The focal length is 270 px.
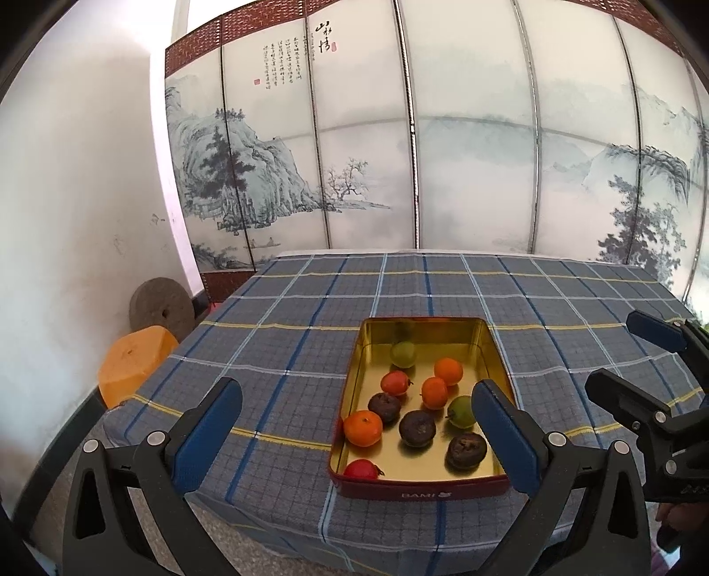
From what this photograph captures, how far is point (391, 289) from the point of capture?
0.56 meters

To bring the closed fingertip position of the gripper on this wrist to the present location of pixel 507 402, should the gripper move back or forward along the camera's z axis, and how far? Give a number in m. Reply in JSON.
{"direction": "back", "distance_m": 0.047}

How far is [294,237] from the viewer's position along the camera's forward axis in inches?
54.73

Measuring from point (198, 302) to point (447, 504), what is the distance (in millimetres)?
1933

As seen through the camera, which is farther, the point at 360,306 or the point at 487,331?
the point at 360,306

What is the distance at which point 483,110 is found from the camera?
73.2 cm

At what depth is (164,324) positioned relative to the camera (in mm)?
1320

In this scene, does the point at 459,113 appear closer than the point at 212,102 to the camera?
Yes

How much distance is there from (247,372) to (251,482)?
18.0 cm

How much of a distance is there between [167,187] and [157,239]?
34.2 cm

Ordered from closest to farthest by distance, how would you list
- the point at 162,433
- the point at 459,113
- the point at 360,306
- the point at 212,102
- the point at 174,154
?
the point at 162,433 → the point at 360,306 → the point at 459,113 → the point at 212,102 → the point at 174,154

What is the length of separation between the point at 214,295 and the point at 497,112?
1.93 meters

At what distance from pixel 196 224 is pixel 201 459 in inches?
69.42

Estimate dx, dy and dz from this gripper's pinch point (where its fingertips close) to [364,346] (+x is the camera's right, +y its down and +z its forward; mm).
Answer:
(12, 31, 252)

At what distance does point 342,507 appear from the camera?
0.650 feet

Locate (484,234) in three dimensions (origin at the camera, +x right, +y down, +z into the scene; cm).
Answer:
(51.0, -26.0, 97.8)

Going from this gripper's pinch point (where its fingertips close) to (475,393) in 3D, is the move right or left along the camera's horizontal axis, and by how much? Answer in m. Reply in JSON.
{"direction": "right", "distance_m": 0.051}

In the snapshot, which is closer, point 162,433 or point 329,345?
point 162,433

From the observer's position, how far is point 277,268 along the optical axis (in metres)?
0.71

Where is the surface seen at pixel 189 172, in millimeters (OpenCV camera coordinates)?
(-990, -760, 1274)

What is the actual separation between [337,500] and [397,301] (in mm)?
368

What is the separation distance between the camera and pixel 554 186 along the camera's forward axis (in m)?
0.78

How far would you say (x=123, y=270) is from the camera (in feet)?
3.70

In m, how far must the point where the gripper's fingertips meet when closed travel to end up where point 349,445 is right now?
0.17

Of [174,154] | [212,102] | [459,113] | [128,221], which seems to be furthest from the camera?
[174,154]

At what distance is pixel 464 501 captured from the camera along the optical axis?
0.609 ft

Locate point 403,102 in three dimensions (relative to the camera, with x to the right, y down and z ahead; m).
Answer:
(0.175, -0.731, 0.804)
